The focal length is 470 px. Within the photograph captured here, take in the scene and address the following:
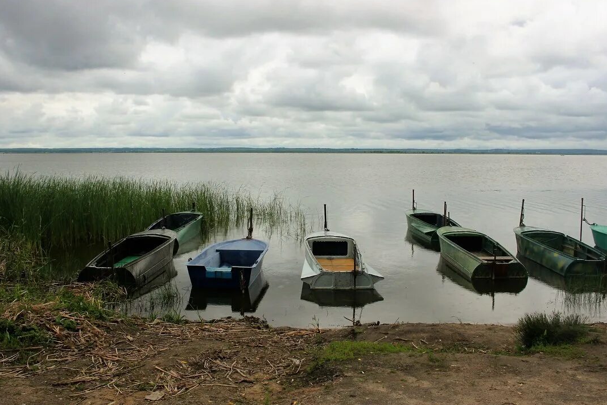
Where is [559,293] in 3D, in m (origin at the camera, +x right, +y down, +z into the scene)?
(7.66, 2.71, 13.97)

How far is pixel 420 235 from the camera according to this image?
21.3 metres

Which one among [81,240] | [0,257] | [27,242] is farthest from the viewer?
[81,240]

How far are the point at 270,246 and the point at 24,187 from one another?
9402mm

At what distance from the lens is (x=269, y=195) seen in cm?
3896

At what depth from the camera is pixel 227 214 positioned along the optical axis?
2545cm

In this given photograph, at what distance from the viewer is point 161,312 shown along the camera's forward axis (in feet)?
37.5

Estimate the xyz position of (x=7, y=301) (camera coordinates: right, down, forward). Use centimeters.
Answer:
(-496, 166, 783)

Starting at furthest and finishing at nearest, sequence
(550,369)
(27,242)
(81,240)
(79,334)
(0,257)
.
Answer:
(81,240), (27,242), (0,257), (79,334), (550,369)

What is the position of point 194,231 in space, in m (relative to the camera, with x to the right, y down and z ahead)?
(-4.93, 1.32, 21.21)

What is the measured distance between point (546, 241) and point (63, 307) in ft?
56.7

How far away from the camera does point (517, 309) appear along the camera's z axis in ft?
41.1

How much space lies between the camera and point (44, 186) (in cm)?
1884

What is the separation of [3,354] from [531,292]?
530 inches

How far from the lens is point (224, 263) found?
15.4m

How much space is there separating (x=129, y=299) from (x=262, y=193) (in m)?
27.9

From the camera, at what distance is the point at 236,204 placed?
2638 centimetres

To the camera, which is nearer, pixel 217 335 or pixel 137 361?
pixel 137 361

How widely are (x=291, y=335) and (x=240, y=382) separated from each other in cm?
265

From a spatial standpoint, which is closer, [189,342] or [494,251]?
[189,342]

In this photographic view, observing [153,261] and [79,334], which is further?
[153,261]

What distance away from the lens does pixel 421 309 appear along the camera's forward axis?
12171 mm

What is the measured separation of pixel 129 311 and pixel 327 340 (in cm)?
579
